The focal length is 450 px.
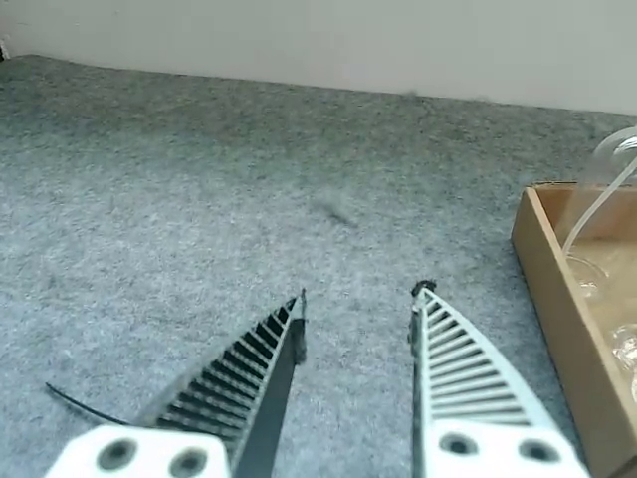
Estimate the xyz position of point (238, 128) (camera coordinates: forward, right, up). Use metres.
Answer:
(0.390, -0.069, 0.095)

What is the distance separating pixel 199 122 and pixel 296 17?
0.13 meters

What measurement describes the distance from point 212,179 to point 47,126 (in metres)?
0.18

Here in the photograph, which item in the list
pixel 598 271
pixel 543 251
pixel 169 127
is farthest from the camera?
pixel 169 127

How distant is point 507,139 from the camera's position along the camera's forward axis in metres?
0.37

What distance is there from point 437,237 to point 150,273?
0.596 feet

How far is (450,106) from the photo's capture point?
0.41 meters

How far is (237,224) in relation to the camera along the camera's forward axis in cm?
30.4

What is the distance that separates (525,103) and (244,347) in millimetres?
402

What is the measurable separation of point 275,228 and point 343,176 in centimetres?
7.4

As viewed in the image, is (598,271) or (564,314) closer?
(564,314)

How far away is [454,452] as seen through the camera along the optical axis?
2.95 inches

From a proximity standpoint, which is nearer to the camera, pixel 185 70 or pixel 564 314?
pixel 564 314

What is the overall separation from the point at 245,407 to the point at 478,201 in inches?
10.46

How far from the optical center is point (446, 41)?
395 millimetres

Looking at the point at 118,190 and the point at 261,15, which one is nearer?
the point at 118,190

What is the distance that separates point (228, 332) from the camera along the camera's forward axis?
24.3 cm

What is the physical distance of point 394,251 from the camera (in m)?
0.28

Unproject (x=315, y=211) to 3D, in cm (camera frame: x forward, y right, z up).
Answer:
(31.2, -0.2, 1.9)

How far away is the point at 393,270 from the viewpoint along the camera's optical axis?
27.2 cm

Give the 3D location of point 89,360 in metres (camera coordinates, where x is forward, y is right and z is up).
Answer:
(0.232, -0.118, -0.063)

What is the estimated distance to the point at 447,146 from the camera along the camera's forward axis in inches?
14.39

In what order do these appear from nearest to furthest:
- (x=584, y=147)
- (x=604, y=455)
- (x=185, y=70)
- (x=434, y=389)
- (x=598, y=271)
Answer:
(x=434, y=389), (x=604, y=455), (x=598, y=271), (x=584, y=147), (x=185, y=70)
